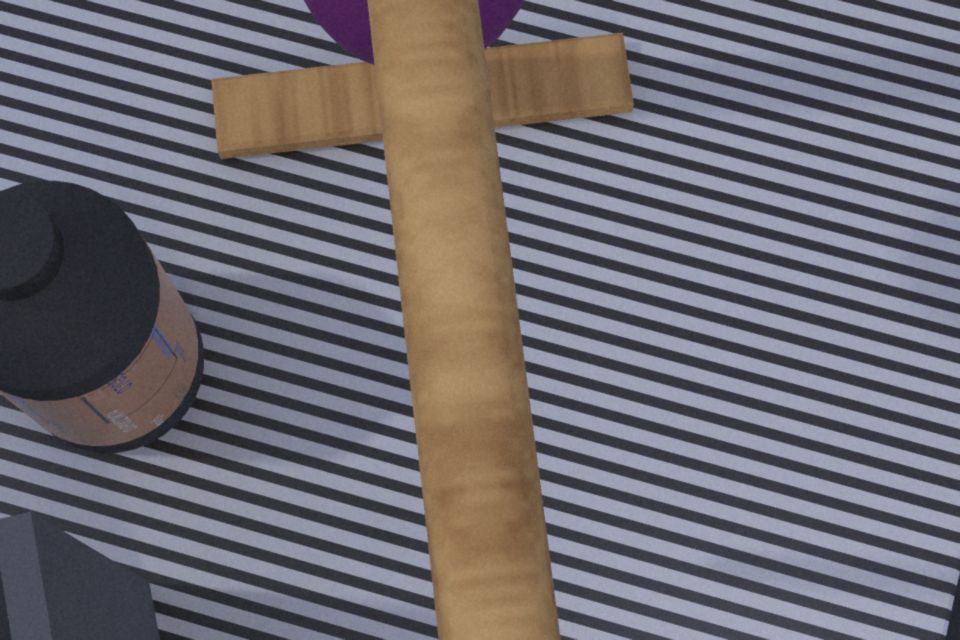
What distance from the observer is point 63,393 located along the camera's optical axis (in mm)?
554

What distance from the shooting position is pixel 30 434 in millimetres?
652

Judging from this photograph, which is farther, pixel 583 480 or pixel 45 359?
pixel 583 480

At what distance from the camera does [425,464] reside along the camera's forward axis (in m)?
0.314

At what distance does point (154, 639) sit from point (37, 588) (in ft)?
0.520

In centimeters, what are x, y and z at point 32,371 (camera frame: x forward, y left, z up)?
(54.1, 13.8, -1.6)

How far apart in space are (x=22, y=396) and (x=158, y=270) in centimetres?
5.9

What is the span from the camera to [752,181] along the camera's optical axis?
675 mm

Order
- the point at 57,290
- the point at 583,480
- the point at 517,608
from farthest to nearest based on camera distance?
the point at 583,480
the point at 57,290
the point at 517,608

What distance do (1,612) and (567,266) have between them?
0.243 m

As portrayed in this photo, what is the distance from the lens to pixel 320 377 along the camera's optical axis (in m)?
0.656

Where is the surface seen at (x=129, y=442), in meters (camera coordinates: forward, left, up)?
(0.638, 0.127, -0.044)

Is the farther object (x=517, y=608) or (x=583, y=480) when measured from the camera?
(x=583, y=480)

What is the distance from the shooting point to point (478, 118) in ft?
1.077

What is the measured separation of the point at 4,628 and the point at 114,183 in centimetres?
17.9

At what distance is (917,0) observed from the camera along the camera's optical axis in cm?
69.4

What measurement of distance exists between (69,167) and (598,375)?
0.718 ft

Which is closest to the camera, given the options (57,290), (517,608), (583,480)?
(517,608)

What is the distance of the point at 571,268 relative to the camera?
0.667 m

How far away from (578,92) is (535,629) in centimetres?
39.6

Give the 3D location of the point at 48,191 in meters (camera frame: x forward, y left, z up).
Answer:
(0.552, 0.136, 0.040)

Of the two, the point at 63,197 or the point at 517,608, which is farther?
the point at 63,197

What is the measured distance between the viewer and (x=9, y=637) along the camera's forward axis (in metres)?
0.615
